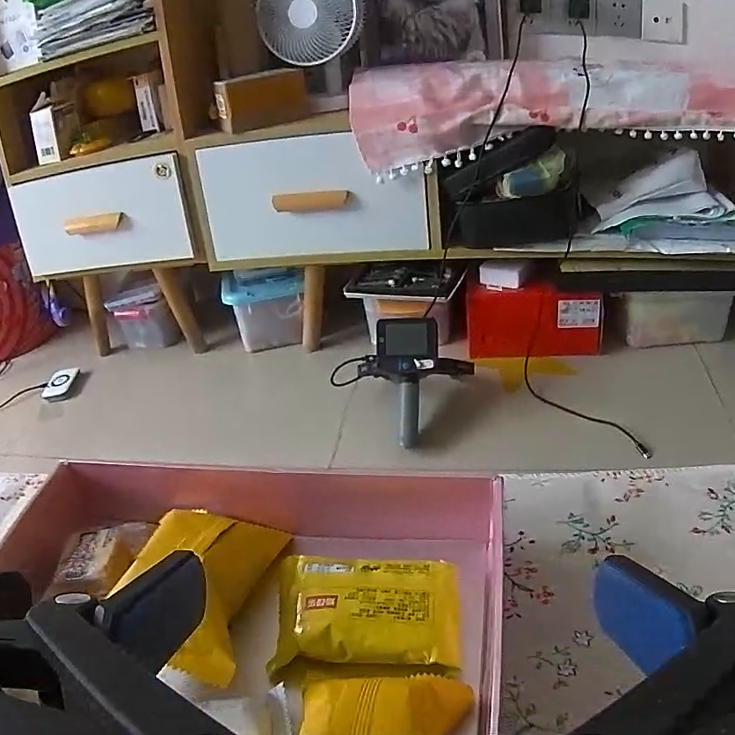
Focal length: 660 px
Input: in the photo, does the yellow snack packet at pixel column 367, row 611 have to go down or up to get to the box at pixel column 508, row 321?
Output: up
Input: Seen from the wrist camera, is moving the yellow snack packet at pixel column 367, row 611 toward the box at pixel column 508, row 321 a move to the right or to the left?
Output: right
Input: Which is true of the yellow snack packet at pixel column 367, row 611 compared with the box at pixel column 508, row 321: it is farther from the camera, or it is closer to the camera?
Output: closer
